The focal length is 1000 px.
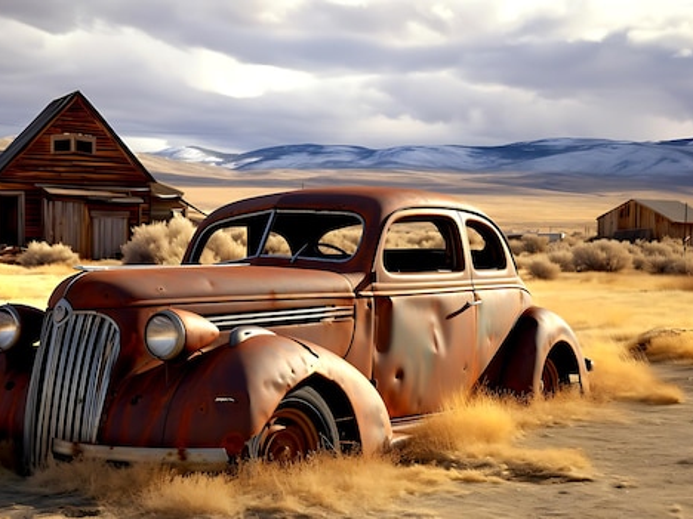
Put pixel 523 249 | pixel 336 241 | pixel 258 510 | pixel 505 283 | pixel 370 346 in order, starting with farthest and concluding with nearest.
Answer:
pixel 523 249
pixel 336 241
pixel 505 283
pixel 370 346
pixel 258 510

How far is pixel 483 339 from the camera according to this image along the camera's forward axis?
764cm

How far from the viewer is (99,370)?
17.9ft

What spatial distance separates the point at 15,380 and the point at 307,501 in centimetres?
207

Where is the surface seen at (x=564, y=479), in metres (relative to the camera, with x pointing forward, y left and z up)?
(6.20, -1.34, -1.35)

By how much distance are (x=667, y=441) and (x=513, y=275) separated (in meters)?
1.72

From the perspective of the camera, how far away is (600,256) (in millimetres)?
34706

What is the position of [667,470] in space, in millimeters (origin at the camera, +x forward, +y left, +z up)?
(6511, -2056, -1359)

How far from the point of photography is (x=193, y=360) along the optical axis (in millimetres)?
5505

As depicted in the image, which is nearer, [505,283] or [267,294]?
[267,294]

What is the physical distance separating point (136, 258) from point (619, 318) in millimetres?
18462

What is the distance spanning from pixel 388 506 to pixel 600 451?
227 cm

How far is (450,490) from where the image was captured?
5869 mm

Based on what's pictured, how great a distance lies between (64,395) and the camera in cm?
555

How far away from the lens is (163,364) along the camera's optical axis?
5514mm

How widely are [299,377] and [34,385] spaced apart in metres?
1.54

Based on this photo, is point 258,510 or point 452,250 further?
point 452,250

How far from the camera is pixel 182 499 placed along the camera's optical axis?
16.6ft

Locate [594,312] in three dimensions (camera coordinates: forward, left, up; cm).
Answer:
(1793, -439, -94)

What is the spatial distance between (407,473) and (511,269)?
103 inches

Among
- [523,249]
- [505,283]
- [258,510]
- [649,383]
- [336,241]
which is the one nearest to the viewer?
[258,510]

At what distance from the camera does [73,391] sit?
5508 mm

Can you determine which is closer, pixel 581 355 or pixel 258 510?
pixel 258 510
